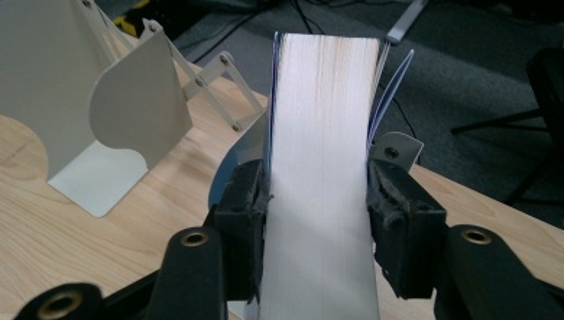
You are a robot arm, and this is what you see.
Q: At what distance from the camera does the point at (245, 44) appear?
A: 1558 millimetres
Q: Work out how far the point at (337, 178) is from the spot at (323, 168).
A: 5 millimetres
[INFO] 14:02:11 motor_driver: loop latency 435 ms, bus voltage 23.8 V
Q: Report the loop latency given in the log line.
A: 435 ms.
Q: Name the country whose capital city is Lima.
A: Lima is the capital of Peru.
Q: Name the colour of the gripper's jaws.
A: Black.
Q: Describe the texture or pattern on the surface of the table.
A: The table has a light wood-grain pattern.
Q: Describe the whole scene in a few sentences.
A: A black gripper holds a thick book with its page edges facing the camera, above a light wooden table. A pale metal stand with curved plates and hinged arms sits to the left. Beyond the table there is a dark carpeted floor with some cables and dark furniture legs.
